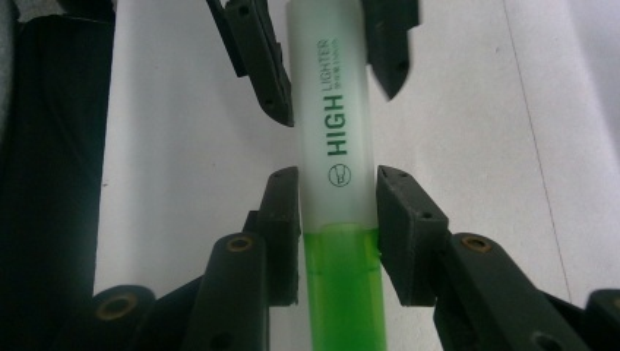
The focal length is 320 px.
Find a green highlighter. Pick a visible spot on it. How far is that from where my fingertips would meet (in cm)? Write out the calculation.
Where the fingertips would meet: pixel (334, 199), depth ≈ 11.2 cm
Green highlighter: pixel (326, 22), depth ≈ 8.5 cm
Forward = object depth − fingertip depth = 8.5 − 11.2 = -2.7 cm
Right of the fingertips ≈ -0.4 cm
Down from the fingertips ≈ -5.0 cm
Distance = √(forward² + right² + down²) = √((-2.7)² + (-0.4)² + (-5.0)²) = 5.7 cm
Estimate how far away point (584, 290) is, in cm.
13.0
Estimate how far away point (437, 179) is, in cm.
14.3
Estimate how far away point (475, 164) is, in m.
0.144
